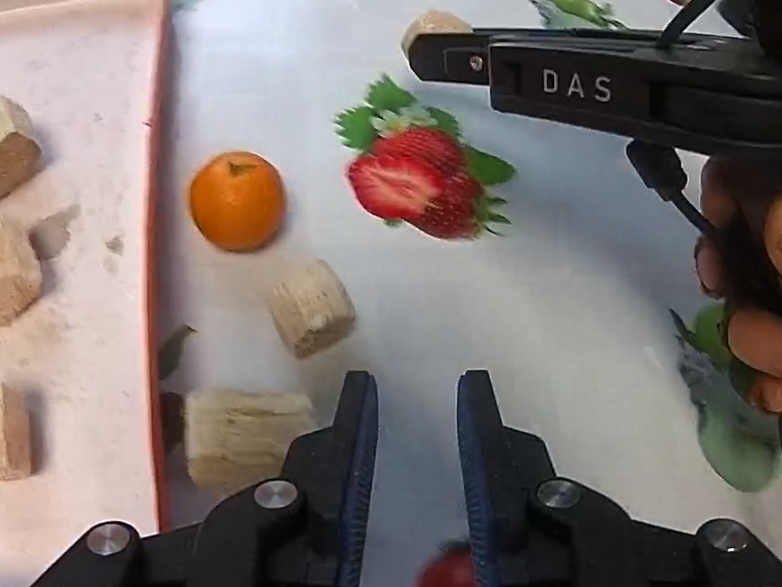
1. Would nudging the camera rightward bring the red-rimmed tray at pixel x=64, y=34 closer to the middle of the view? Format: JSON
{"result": "no"}
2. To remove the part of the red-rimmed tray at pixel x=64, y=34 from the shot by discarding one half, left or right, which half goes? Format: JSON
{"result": "left"}
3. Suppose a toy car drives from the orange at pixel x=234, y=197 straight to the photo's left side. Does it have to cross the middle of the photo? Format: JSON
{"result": "no"}
